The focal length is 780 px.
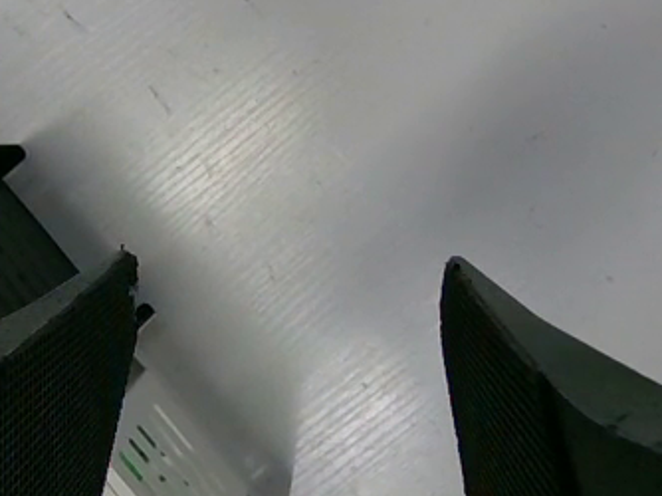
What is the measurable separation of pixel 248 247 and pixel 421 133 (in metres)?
0.101

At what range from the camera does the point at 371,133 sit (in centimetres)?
37.4

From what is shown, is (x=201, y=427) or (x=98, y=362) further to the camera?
(x=201, y=427)

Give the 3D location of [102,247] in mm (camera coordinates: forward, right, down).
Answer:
(386, -114, -1)

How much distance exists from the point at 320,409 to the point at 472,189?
13.2 cm

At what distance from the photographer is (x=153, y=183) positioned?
0.380 meters

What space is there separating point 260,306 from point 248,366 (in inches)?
1.21

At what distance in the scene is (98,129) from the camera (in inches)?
14.86

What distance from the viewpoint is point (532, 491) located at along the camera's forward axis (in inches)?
3.53

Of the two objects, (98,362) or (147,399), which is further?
(147,399)

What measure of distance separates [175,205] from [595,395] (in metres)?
0.318

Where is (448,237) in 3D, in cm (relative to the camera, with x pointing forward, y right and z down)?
(38.0, 5.7, -0.6)

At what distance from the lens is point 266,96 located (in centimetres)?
37.3

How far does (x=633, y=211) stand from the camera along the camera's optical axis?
376 mm

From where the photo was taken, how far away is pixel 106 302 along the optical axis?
0.130 m

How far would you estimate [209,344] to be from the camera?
39.1 centimetres

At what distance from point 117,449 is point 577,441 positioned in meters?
0.243

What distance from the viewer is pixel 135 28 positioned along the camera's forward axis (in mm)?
370

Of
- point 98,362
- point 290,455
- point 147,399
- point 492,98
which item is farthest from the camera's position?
point 290,455

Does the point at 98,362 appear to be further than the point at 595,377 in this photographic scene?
Yes

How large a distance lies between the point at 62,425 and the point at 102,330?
0.021 m

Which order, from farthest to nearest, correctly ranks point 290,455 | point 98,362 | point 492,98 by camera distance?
point 290,455 → point 492,98 → point 98,362

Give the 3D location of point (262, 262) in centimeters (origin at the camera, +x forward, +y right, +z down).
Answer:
(38.5, -3.4, 0.7)
